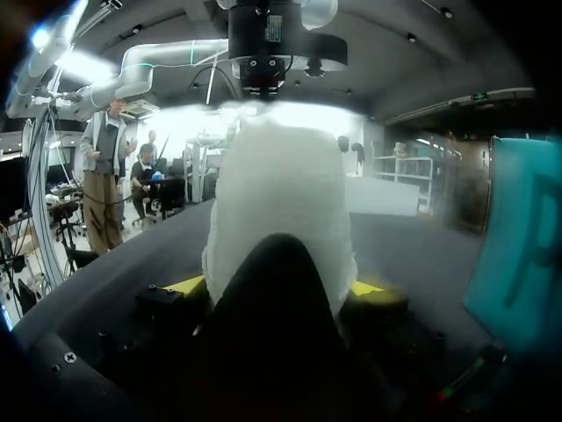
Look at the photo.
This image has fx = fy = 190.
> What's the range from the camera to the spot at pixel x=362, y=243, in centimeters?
I'd say 25.9 cm.
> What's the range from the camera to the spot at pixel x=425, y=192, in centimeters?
I'd say 263.4 cm.
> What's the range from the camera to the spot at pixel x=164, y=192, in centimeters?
I'd say 206.9 cm.
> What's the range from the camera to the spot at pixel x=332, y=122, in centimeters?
I'd say 418.4 cm.
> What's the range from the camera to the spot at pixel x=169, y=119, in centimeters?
I'd say 353.5 cm.
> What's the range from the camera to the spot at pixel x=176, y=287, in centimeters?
I'd say 8.1 cm.
